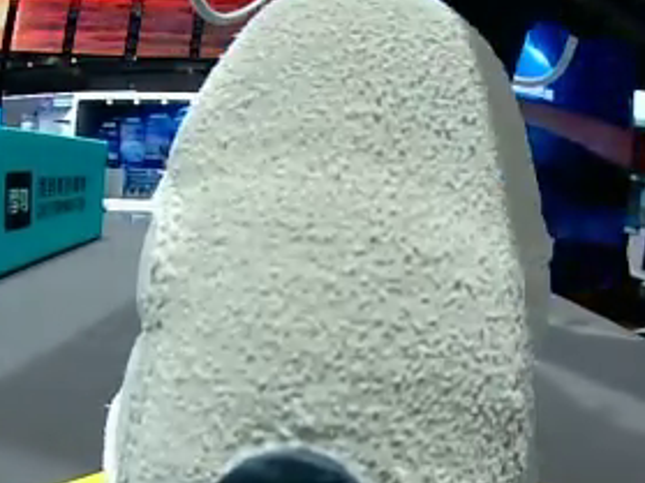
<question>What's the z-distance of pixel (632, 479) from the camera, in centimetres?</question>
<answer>15.6 cm</answer>
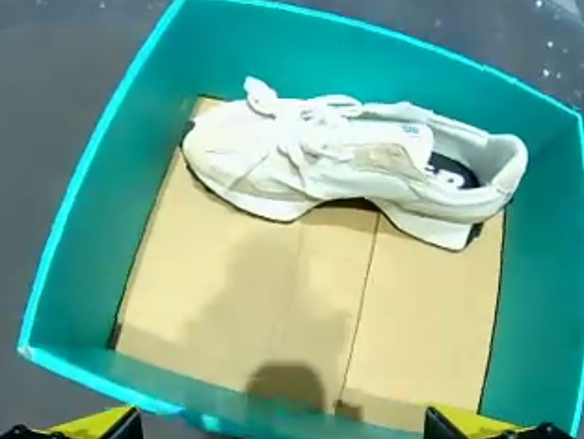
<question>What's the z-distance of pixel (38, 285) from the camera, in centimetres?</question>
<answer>19.7 cm</answer>
